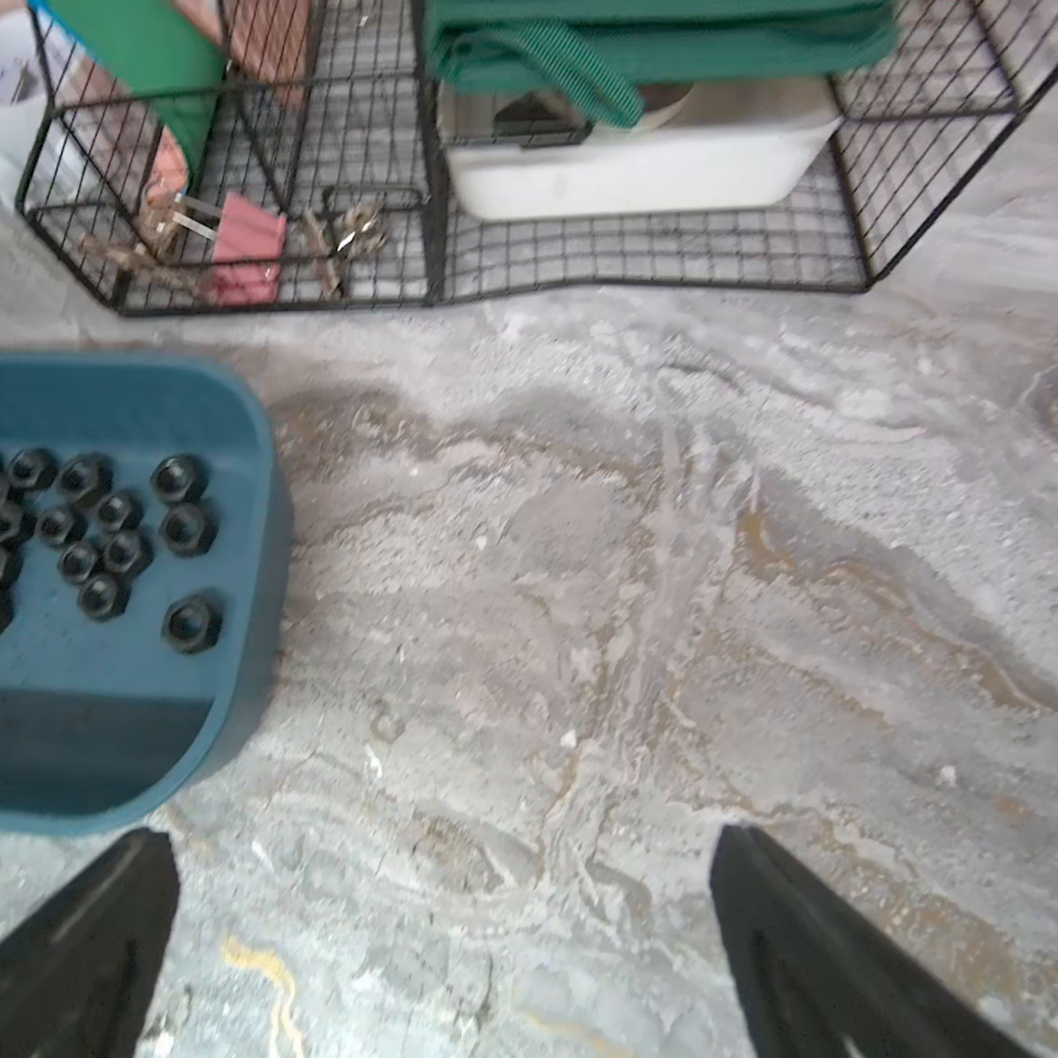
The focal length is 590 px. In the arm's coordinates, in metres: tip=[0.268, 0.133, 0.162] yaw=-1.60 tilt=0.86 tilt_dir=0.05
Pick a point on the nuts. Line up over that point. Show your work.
Nuts: pixel (48, 532)
Spot straight below the gripper: (490, 818)
Gap right in the picture ≈ -0.210 m
Gap up in the picture ≈ 0.116 m
Picture right, in the arm's axes = (cos(yaw), sin(yaw)) = (cos(-1.60), sin(-1.60)) = (-0.029, -1.000)
Picture up, in the arm's axes = (-sin(yaw), cos(yaw)) = (1.000, -0.029)
Move = gap right × picture right + gap up × picture up = -0.210 × (-0.029, -1.000) + 0.116 × (1.000, -0.029) = (0.122, 0.207) m
New position = tip + move = (0.268, 0.133) + (0.122, 0.207) = (0.390, 0.340) m
Distance to move = √(0.122² + 0.207²) = 0.240 m
Lined up before moving (within 0.02 m)? 0.240 ≥ 0.02, so no
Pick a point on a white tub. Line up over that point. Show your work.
White tub: pixel (635, 175)
Spot straight below the gripper: (490, 818)
Gap right in the picture ≈ 0.076 m
Gap up in the picture ≈ 0.264 m
Picture right, in the arm's axes = (cos(yaw), sin(yaw)) = (cos(-1.60), sin(-1.60)) = (-0.029, -1.000)
Picture up, in the arm's axes = (-sin(yaw), cos(yaw)) = (1.000, -0.029)
Move = gap right × picture right + gap up × picture up = 0.076 × (-0.029, -1.000) + 0.264 × (1.000, -0.029) = (0.262, -0.084) m
New position = tip + move = (0.268, 0.133) + (0.262, -0.084) = (0.530, 0.049) m
Distance to move = √(0.262² + (-0.084)²) = 0.275 m
Lined up before moving (within 0.02 m)? 0.275 ≥ 0.02, so no
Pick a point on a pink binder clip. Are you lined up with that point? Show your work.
Pink binder clip: pixel (245, 248)
Spot straight below the gripper: (490, 818)
Gap right in the picture ≈ -0.126 m
Gap up in the picture ≈ 0.259 m
Picture right, in the arm's axes = (cos(yaw), sin(yaw)) = (cos(-1.60), sin(-1.60)) = (-0.029, -1.000)
Picture up, in the arm's axes = (-sin(yaw), cos(yaw)) = (1.000, -0.029)
Move = gap right × picture right + gap up × picture up = -0.126 × (-0.029, -1.000) + 0.259 × (1.000, -0.029) = (0.263, 0.118) m
New position = tip + move = (0.268, 0.133) + (0.263, 0.118) = (0.531, 0.251) m
Distance to move = √(0.263² + 0.118²) = 0.288 m
Lined up (within 0.02 m)? 0.288 ≥ 0.02, so no
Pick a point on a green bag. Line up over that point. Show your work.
Green bag: pixel (644, 36)
Spot straight below the gripper: (490, 818)
Gap right in the picture ≈ 0.067 m
Gap up in the picture ≈ 0.253 m
Picture right, in the arm's axes = (cos(yaw), sin(yaw)) = (cos(-1.60), sin(-1.60)) = (-0.029, -1.000)
Picture up, in the arm's axes = (-sin(yaw), cos(yaw)) = (1.000, -0.029)
Move = gap right × picture right + gap up × picture up = 0.067 × (-0.029, -1.000) + 0.253 × (1.000, -0.029) = (0.251, -0.074) m
New position = tip + move = (0.268, 0.133) + (0.251, -0.074) = (0.519, 0.059) m
Distance to move = √(0.251² + (-0.074)²) = 0.262 m
Lined up before moving (within 0.02 m)? 0.262 ≥ 0.02, so no
